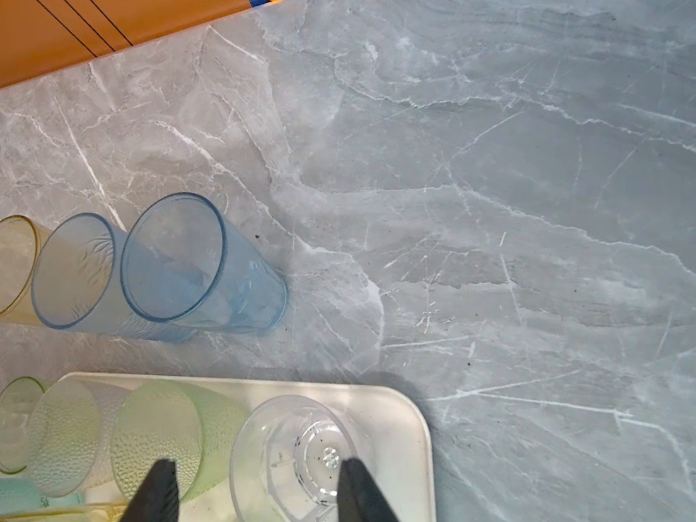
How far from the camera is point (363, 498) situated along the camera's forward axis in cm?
8.3

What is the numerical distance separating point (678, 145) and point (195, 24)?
1.736ft

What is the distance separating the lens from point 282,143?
433 mm

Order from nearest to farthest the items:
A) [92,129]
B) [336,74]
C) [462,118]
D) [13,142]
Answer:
[462,118] → [336,74] → [92,129] → [13,142]

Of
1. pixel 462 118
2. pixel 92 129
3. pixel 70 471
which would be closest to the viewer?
pixel 70 471

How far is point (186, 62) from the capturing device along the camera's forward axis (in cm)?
50.4

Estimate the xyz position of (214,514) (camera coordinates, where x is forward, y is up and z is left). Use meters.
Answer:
(0.347, -0.196, 0.112)

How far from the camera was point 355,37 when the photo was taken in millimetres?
446

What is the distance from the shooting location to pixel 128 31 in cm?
55.1

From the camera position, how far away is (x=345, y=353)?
0.361 meters

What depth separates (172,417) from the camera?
27.0 cm

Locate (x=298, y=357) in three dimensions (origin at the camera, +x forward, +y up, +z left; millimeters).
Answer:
(369, -77, 46)

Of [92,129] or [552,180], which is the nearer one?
[552,180]

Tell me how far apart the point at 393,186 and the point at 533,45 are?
16.3cm

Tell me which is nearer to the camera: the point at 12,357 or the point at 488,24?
the point at 488,24

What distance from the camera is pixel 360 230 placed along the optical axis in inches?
15.23

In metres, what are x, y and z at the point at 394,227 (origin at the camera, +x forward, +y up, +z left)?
(0.380, 0.028, -0.036)

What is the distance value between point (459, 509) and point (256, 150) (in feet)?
1.117

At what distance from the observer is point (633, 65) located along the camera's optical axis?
0.371 meters

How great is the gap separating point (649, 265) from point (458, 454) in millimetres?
176

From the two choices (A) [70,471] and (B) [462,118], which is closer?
(A) [70,471]

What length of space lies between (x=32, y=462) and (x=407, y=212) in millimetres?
352

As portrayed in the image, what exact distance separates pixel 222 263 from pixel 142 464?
140mm
